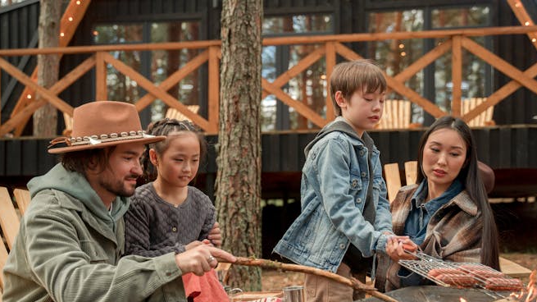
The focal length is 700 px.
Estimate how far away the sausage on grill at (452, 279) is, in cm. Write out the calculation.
Opposite edges: (428, 275), (476, 280)
Actual size ≈ 19.0 cm
Size in pixels = √((476 - 428)² + (280 - 275)²) = 48 px
Depth = focal length × actual size / size in pixels = 700 × 19.0 / 48 = 277.1 cm
